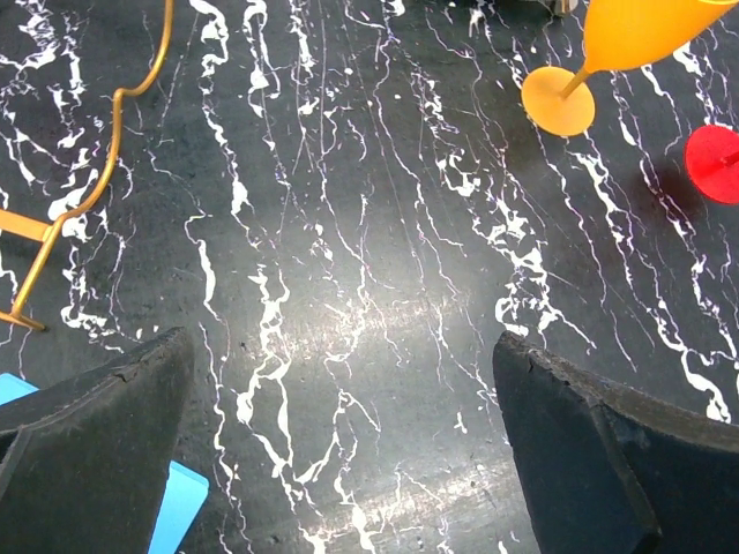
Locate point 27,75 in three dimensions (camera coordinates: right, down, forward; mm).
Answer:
(-273, -161, 385)

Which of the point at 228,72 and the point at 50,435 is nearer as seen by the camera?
the point at 50,435

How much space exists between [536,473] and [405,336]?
10.70 inches

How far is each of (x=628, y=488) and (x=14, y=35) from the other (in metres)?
0.509

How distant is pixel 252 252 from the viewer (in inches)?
15.04

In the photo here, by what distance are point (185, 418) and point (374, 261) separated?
7.18 inches

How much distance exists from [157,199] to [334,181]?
0.458ft

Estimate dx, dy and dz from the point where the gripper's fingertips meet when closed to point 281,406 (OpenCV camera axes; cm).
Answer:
(-5.5, 7.4, 20.6)

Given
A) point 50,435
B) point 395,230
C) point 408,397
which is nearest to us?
point 50,435

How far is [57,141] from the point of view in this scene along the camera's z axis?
37.5 centimetres

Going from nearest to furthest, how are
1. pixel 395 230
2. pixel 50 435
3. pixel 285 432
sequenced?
pixel 50 435, pixel 285 432, pixel 395 230

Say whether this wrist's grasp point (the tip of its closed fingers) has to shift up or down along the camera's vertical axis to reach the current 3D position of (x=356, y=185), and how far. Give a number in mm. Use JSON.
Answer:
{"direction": "up", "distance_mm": 95}

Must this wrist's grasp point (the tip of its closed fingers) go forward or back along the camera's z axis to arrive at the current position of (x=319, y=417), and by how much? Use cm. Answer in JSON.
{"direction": "forward", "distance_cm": 21.0}

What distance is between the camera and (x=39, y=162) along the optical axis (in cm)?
36.8

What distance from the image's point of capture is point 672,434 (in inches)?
2.90

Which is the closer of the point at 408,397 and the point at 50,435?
the point at 50,435

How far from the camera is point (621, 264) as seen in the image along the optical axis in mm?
444

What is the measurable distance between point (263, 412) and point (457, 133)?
28.9cm

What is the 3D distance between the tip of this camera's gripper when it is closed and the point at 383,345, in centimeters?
23.7

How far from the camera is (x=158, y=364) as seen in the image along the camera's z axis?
0.391 feet

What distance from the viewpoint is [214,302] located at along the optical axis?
36.6 centimetres

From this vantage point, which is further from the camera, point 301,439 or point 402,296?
point 402,296

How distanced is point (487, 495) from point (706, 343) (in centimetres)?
24.1

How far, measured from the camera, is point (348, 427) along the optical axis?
36.1 centimetres

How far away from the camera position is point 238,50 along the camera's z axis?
1.406ft

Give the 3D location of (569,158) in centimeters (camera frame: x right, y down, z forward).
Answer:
(18.4, -10.9, 46.5)

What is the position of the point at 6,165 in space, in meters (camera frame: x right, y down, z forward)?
(-0.274, -0.084, 0.362)
